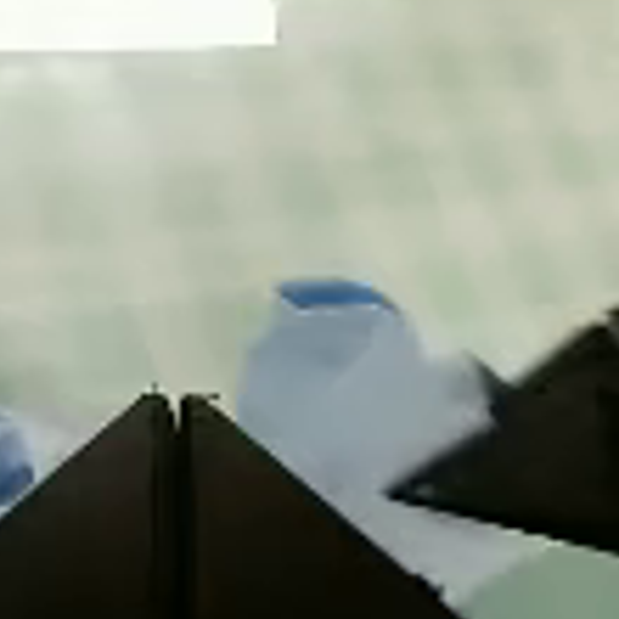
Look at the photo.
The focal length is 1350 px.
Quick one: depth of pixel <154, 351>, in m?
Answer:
0.657 meters
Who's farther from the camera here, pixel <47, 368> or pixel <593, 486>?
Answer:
pixel <47, 368>
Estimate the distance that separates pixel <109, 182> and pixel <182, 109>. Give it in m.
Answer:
0.073 meters
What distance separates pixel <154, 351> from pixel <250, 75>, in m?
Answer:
0.195 meters
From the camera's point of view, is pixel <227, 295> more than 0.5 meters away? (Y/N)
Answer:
Y
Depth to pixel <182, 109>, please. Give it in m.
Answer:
0.731 meters
